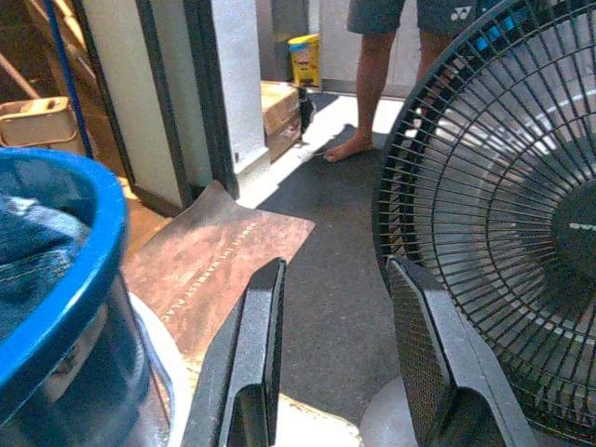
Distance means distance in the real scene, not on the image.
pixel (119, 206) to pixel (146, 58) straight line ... 80.2 centimeters
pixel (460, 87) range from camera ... 25.8 centimeters
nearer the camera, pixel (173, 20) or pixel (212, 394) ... pixel (212, 394)
